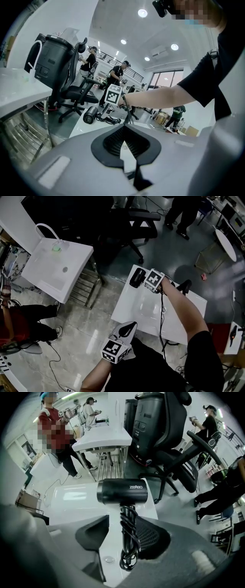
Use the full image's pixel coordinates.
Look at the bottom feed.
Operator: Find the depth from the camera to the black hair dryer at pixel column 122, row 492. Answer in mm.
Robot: 119 mm.
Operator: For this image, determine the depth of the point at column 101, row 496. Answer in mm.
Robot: 118 mm.
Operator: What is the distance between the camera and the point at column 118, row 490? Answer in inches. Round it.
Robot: 5 in.
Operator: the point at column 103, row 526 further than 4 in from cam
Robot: No.
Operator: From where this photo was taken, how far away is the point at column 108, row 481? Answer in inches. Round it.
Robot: 5 in.
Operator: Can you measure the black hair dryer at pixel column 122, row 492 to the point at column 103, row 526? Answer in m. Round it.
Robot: 0.07 m.
